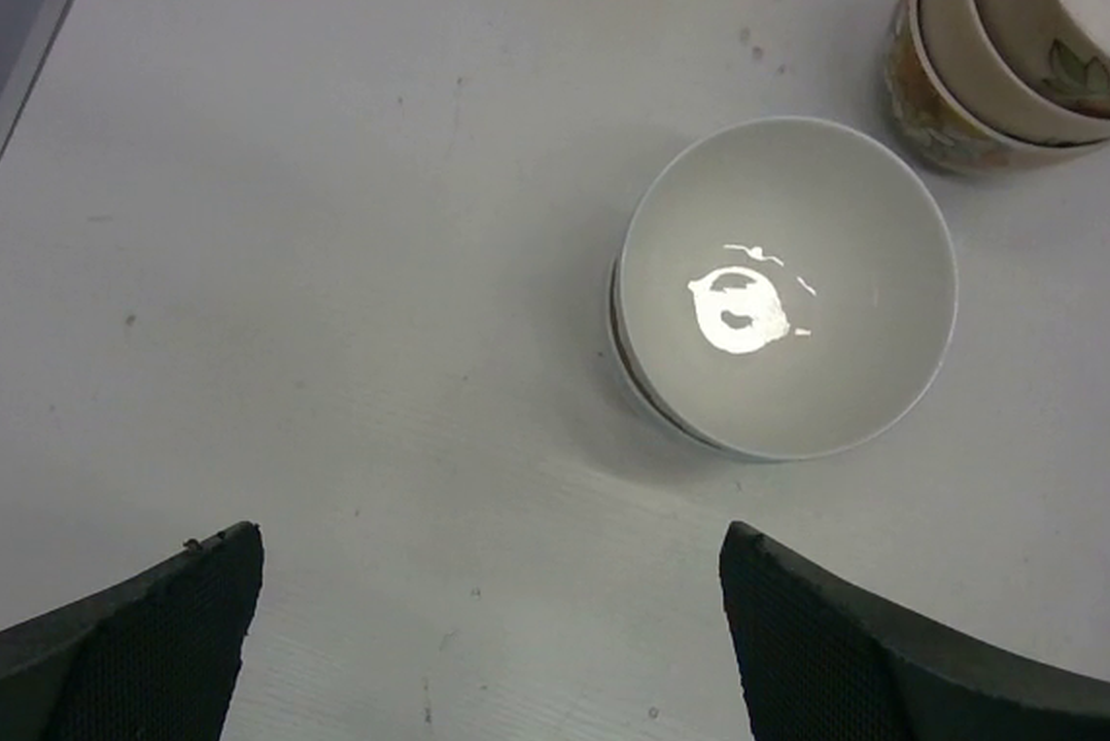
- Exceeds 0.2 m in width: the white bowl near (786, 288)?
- no
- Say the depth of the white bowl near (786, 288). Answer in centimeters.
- approx. 30.5 cm
